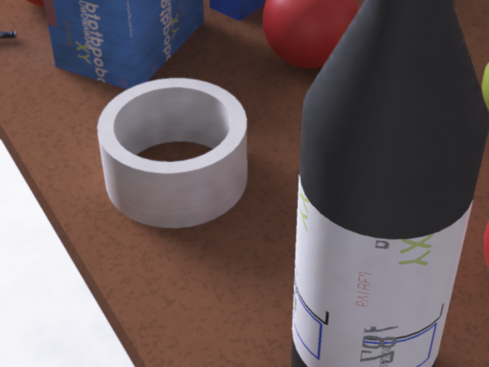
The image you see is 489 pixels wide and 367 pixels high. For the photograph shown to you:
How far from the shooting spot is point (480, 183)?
0.61 meters

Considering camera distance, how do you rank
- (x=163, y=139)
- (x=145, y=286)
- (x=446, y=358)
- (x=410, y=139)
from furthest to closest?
(x=163, y=139)
(x=145, y=286)
(x=446, y=358)
(x=410, y=139)

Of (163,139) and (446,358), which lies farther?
(163,139)

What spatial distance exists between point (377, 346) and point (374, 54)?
14.9 cm

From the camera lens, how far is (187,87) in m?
0.61

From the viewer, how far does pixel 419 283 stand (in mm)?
389

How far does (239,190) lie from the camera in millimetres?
596

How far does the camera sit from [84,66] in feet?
2.27

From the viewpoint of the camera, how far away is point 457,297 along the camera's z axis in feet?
1.76

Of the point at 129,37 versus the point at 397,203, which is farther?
the point at 129,37

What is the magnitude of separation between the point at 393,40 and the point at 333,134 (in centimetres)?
4.5

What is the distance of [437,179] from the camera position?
34.7cm

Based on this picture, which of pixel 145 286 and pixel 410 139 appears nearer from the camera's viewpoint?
pixel 410 139

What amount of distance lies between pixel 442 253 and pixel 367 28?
0.11 metres

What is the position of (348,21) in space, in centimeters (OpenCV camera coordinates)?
(7.6, -12.0, 66.7)

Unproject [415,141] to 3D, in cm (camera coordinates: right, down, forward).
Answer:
(6.4, -1.6, 33.8)

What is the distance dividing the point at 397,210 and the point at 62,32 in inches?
15.76

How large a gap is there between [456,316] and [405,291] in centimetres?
15.0

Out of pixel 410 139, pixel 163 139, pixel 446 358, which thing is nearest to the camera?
pixel 410 139

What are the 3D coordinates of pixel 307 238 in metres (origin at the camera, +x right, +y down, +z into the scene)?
(0.028, 0.024, 0.399)

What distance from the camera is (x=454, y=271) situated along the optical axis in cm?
40.9

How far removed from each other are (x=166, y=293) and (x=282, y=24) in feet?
0.77

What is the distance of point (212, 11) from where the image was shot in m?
0.77
